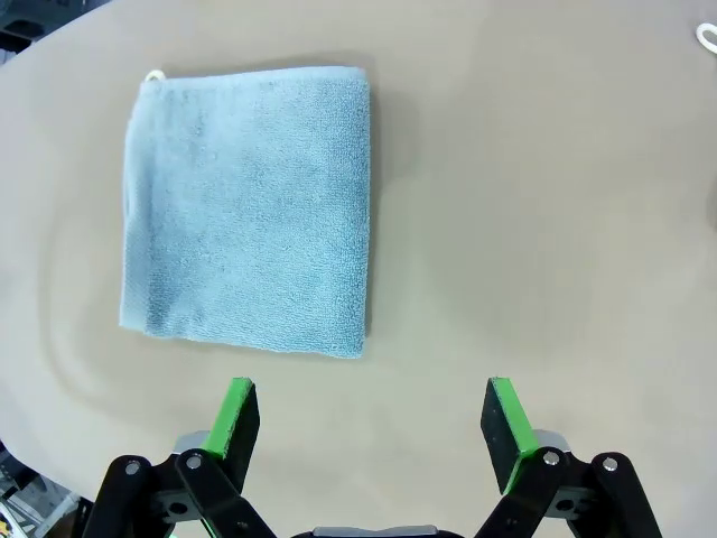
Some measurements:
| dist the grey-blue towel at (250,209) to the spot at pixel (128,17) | 20.1 centimeters |
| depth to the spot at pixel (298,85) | 22.0 centimeters |
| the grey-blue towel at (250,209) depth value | 25.3 centimeters |
